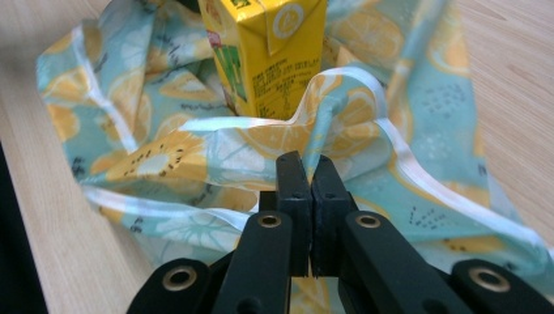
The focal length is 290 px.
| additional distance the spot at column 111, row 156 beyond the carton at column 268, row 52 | 61 mm |
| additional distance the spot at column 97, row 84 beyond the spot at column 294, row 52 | 83 mm |
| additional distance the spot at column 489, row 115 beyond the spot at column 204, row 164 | 84 mm |
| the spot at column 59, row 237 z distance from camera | 177 mm |
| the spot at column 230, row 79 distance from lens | 163 mm |
